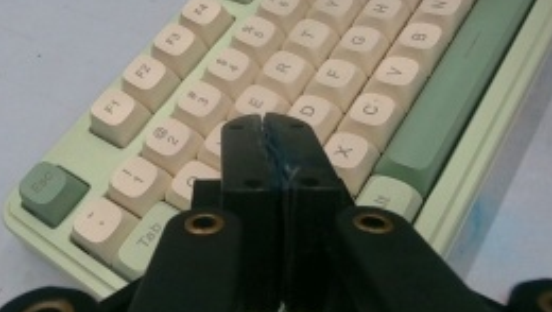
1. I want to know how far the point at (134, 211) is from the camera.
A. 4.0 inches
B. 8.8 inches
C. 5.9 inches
C
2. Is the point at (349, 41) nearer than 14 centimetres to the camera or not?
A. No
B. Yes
A
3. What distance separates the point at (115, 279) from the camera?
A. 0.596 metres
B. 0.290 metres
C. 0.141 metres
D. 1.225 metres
C
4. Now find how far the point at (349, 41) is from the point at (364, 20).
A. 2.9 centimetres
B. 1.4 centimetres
B
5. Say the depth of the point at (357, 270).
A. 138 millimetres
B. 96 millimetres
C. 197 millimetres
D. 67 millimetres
D
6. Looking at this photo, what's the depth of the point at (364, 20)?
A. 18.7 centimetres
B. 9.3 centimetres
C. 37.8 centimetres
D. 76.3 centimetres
A
